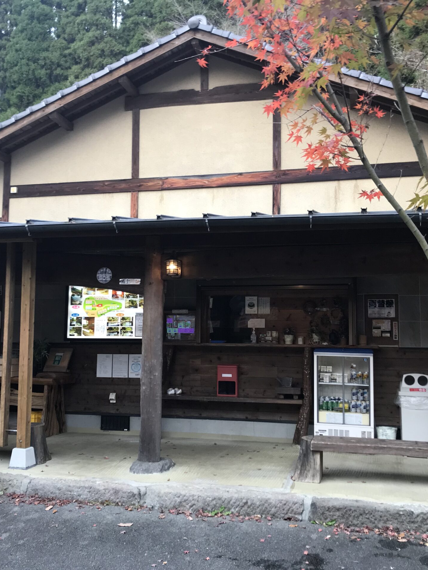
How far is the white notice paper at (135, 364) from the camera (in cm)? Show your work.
Endpoints: (135, 354), (134, 377)
True size: about 39.1 cm
Apparent size = sqrt((135 - 134)^2 + (377 - 354)^2) = 23 px
Focal length: about 520 px
Distance from the camera = focal length * true size / apparent size = 520 * 39.1 / 23 = 884.0 cm
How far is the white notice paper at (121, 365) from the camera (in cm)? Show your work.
Endpoints: (120, 353), (120, 377)
True size: about 39.7 cm
Apparent size = 377 - 353 = 24 px
Distance from the camera = focal length * true size / apparent size = 520 * 39.7 / 24 = 860.2 cm
